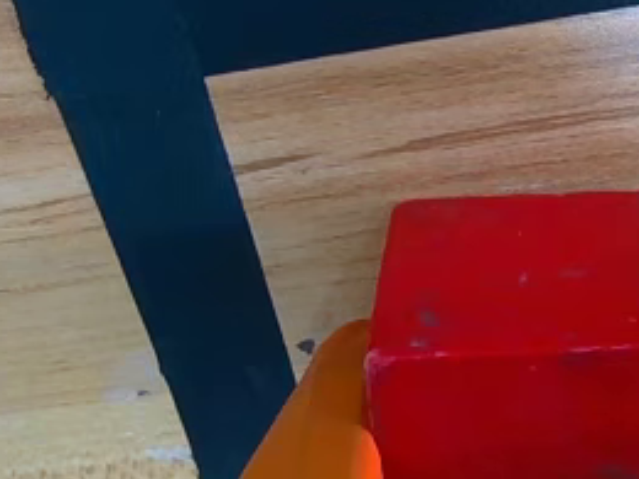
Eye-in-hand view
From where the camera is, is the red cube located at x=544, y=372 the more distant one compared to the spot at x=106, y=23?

No.

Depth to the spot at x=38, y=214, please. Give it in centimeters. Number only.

14.4

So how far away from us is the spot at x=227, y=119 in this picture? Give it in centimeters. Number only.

13.5

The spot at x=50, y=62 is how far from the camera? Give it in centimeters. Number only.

13.3

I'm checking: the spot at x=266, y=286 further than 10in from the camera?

No.

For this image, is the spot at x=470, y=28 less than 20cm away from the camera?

Yes.

